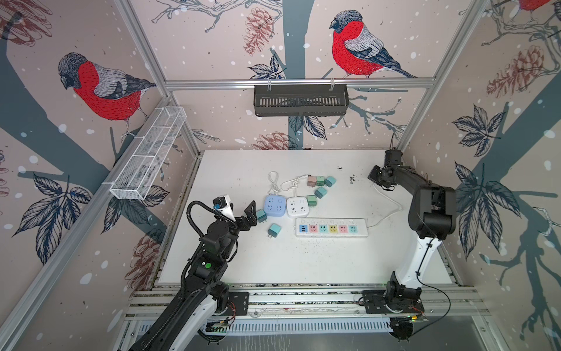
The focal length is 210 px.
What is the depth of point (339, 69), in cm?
93.0
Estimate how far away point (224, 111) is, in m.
1.088
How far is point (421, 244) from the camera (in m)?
0.577
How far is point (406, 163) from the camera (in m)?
1.225
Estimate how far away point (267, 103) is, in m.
0.951
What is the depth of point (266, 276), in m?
0.823
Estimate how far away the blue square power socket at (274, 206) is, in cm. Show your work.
Physical span ~ 10.3 cm
Opposite edges: (263, 206), (286, 206)
Span in pixels = 286 - 263 = 23 px
Distance from the camera = focal length * physical span / span in pixels = 210 * 10.3 / 23 = 94.0 cm
